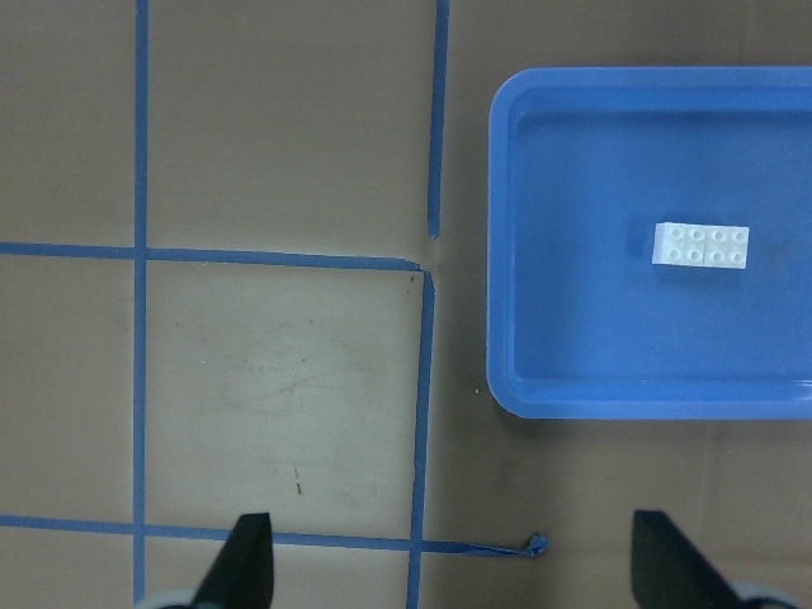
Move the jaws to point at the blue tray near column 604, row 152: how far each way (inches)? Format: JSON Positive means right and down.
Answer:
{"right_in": 5.5, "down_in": -5.7}
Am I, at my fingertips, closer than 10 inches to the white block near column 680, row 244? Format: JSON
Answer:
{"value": false}
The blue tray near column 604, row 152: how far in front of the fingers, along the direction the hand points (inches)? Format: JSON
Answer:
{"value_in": 12.9}
